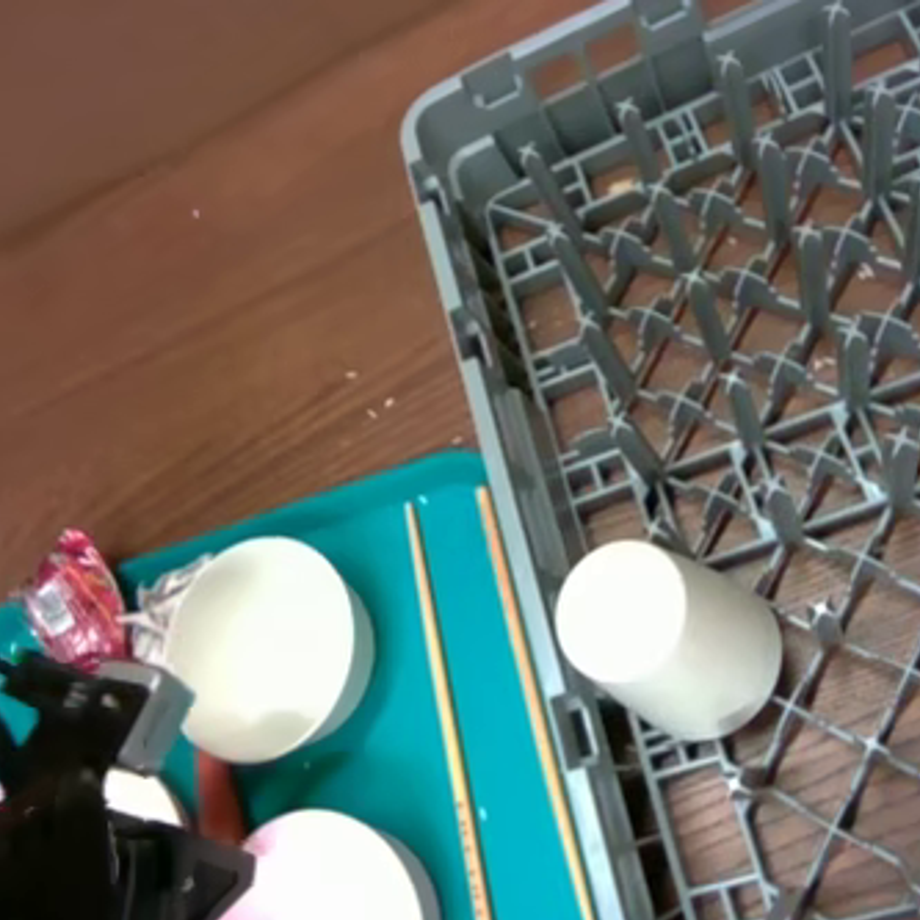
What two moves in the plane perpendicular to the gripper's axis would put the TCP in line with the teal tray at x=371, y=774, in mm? Left: 90 millimetres, down: 268 millimetres
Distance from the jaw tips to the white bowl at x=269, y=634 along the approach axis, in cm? 33.2 centimetres
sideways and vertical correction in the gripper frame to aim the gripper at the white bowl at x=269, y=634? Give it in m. Left: 0.144 metres, down: 0.197 metres
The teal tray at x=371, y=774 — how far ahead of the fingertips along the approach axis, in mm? 304 millimetres
